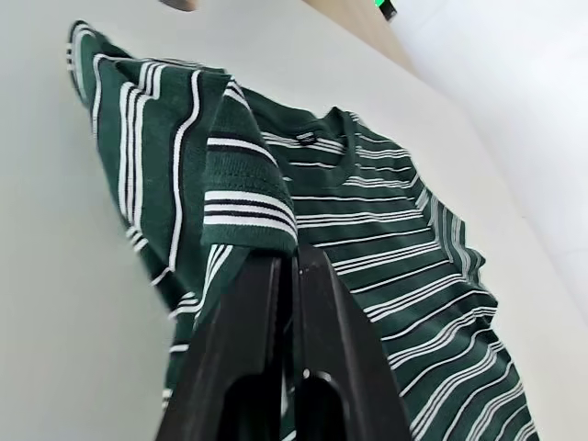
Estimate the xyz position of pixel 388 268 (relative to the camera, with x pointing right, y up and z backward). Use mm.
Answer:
(71, -25, -214)

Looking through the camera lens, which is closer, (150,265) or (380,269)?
(150,265)

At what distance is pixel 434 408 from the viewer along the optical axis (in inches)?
7.38

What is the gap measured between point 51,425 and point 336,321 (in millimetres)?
97

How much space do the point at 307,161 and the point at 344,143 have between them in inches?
2.51

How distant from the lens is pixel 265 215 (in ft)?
0.267

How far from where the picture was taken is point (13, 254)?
0.096 m

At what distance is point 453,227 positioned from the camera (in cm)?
32.9

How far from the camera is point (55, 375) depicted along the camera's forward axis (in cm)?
9.0

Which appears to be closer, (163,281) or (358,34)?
(163,281)

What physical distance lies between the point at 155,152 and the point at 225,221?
5.7 cm

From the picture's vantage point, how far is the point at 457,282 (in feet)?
0.888

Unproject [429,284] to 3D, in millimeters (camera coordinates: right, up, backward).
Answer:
(117, -42, -243)

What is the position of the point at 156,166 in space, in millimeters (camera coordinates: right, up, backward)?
(-57, 28, -113)

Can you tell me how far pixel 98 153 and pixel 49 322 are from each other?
0.245ft

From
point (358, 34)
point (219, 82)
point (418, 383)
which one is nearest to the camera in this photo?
point (219, 82)

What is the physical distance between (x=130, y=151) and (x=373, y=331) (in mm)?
115

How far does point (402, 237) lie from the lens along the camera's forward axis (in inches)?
9.91

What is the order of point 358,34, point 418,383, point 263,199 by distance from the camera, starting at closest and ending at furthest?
point 263,199
point 418,383
point 358,34

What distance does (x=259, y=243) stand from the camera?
78 mm

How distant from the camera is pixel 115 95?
0.384ft

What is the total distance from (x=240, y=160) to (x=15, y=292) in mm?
88

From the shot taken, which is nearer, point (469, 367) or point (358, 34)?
point (469, 367)
